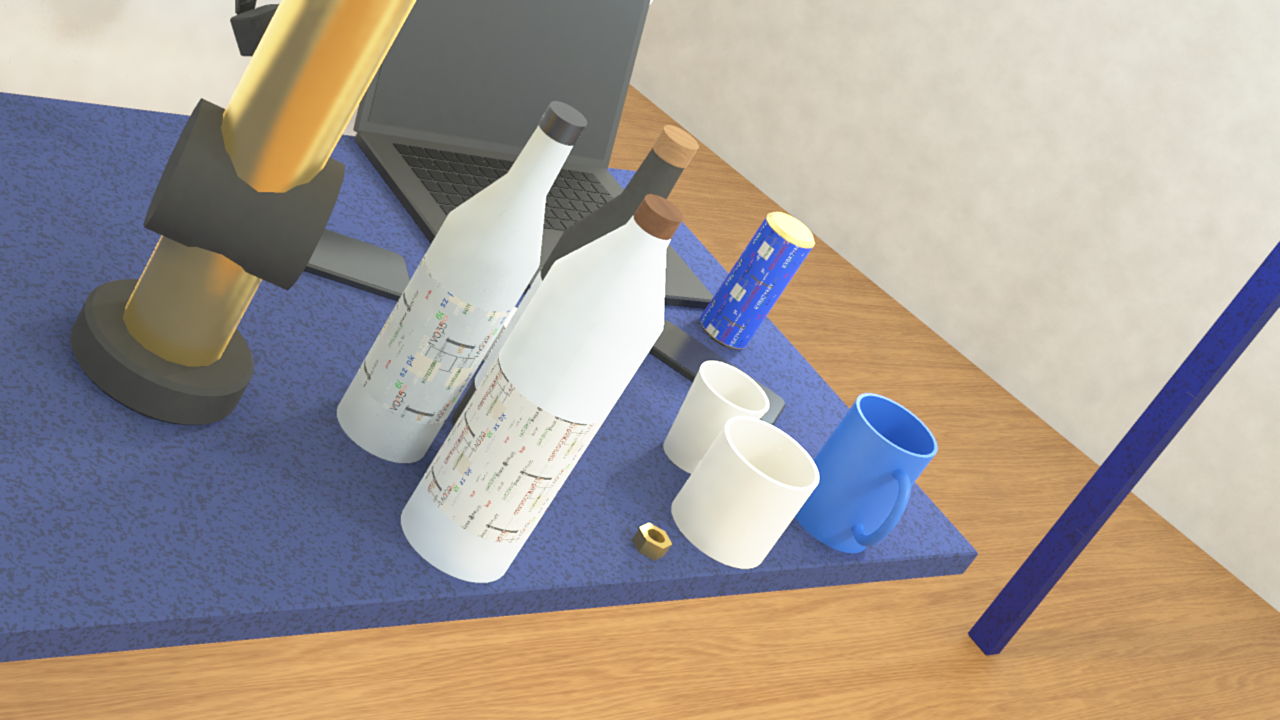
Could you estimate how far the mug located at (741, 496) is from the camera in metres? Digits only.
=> 1.73
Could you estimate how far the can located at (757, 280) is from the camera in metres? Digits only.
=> 2.04
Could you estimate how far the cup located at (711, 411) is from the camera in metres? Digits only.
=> 1.81
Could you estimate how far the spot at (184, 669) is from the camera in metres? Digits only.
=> 2.57
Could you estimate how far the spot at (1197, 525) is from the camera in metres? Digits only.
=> 4.45
